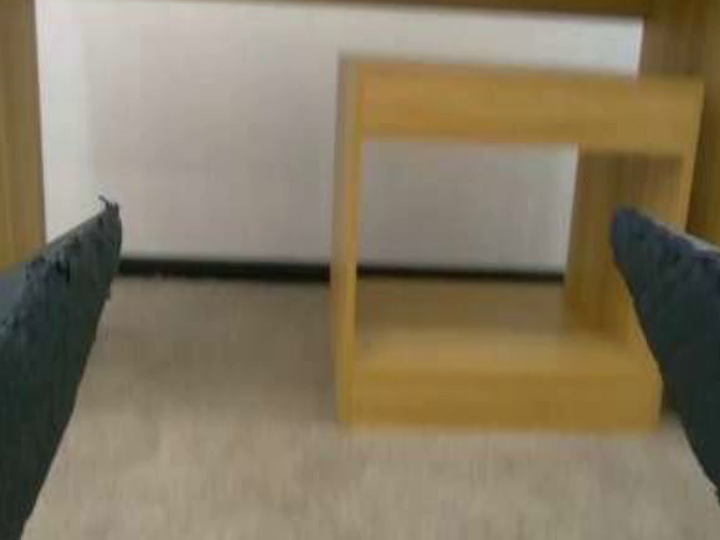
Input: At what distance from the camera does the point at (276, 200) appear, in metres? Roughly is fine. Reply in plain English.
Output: Looking through the camera, the point at (276, 200) is about 1.51 metres away.
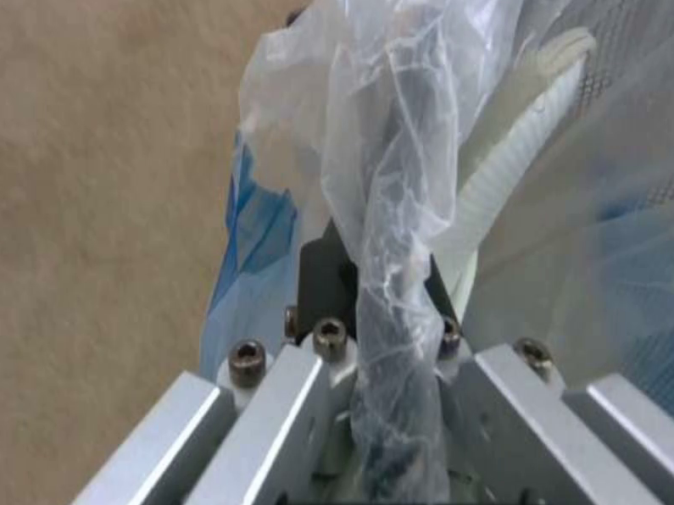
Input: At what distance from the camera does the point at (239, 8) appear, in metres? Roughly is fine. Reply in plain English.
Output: Looking through the camera, the point at (239, 8) is about 0.49 metres away.
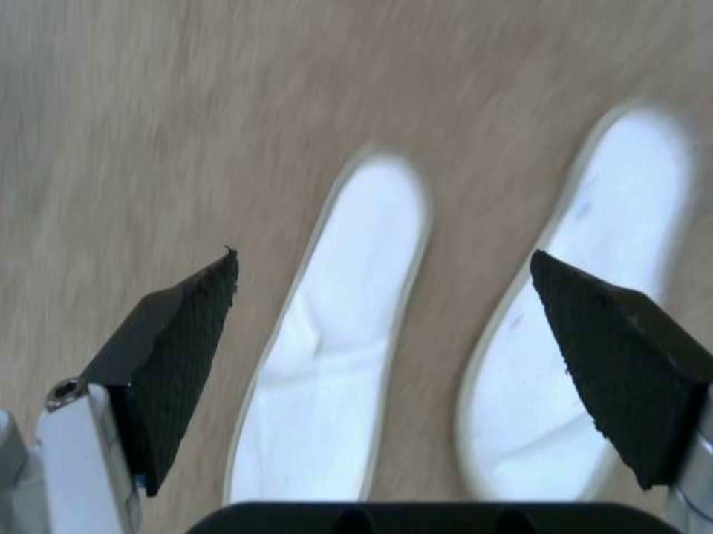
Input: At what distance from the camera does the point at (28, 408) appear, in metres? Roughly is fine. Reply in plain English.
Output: Looking through the camera, the point at (28, 408) is about 0.31 metres away.
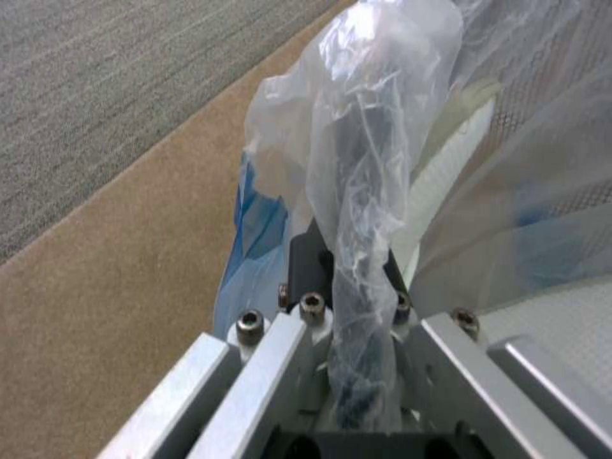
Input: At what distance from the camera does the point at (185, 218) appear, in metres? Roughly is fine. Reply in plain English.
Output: Looking through the camera, the point at (185, 218) is about 0.48 metres away.
